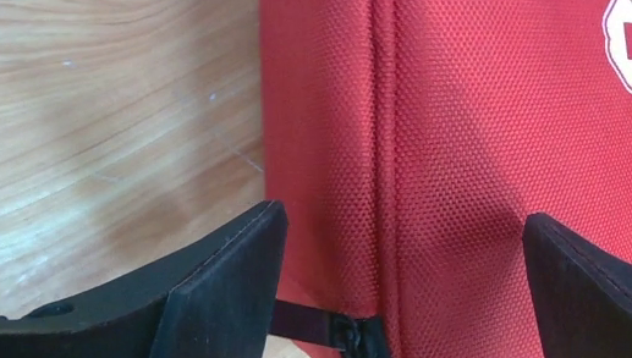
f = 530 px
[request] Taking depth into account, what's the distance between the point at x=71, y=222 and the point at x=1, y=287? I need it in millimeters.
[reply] Just about 28 mm.
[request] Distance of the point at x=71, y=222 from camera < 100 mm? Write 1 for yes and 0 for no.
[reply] 0
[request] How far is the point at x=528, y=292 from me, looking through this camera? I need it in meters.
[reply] About 0.146 m.
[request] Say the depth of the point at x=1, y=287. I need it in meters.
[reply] About 0.194 m.
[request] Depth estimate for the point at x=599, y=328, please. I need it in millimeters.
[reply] Roughly 83 mm.
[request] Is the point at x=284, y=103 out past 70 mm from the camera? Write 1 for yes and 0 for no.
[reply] 1
